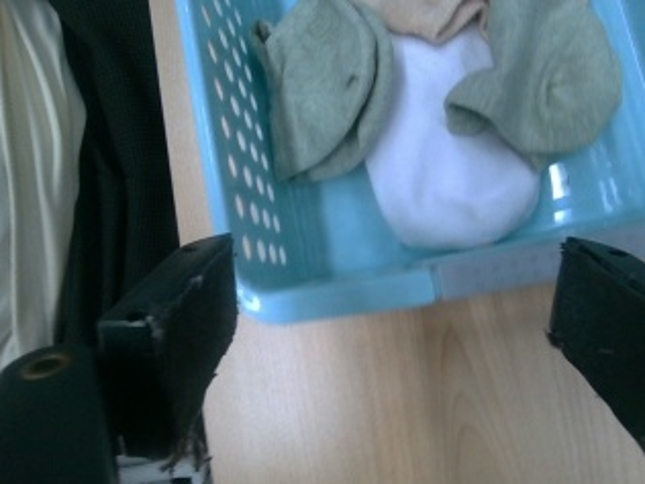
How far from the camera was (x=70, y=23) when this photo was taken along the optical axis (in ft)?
0.88

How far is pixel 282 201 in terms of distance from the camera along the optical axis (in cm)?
22.0

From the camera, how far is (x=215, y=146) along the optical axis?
15.2 centimetres

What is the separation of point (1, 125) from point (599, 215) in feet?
0.97

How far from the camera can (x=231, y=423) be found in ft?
0.73

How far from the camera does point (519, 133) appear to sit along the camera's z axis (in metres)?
0.18

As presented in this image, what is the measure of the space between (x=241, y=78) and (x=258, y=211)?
0.07m

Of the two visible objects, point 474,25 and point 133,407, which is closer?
point 133,407

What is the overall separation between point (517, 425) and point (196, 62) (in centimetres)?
20.8

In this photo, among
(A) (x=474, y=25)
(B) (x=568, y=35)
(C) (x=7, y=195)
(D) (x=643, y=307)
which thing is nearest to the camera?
(D) (x=643, y=307)

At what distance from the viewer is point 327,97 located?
0.20 m

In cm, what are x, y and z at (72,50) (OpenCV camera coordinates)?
(-14.8, -11.4, 27.2)

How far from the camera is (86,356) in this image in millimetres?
66

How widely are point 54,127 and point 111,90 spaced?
3.9 centimetres

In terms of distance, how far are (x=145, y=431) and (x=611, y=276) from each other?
8.2cm

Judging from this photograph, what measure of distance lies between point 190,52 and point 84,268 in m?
0.16

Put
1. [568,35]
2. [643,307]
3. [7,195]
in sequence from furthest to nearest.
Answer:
[7,195], [568,35], [643,307]

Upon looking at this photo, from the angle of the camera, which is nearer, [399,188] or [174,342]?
[174,342]

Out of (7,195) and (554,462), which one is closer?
(554,462)

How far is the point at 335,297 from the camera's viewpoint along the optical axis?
140 millimetres

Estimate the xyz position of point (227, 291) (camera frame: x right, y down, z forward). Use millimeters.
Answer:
(-19, 10, 93)

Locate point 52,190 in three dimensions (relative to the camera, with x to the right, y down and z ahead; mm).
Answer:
(-143, -27, 243)

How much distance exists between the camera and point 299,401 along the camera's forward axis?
21.9 cm
